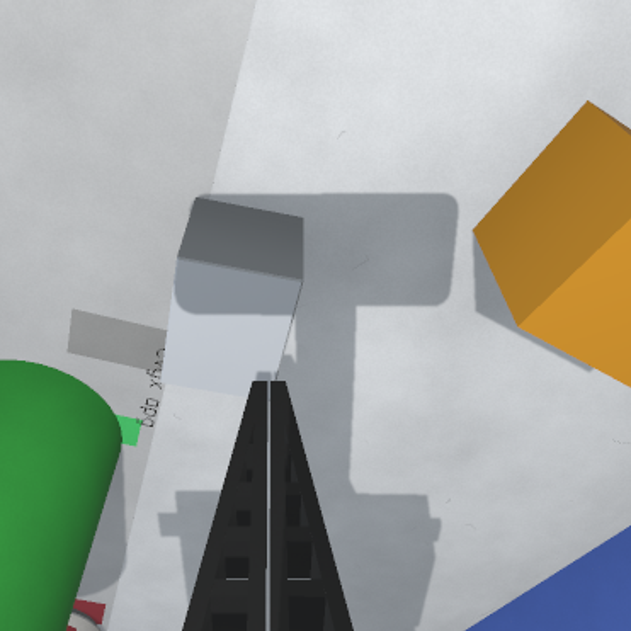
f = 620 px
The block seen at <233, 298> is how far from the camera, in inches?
Approximately 6.5 inches.
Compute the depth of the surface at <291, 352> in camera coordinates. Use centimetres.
The camera is 22.3 centimetres from the surface at <291, 352>.
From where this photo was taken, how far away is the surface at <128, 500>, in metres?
Roughly 0.274 metres from the viewpoint.
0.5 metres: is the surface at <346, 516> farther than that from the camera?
No
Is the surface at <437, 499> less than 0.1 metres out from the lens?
No
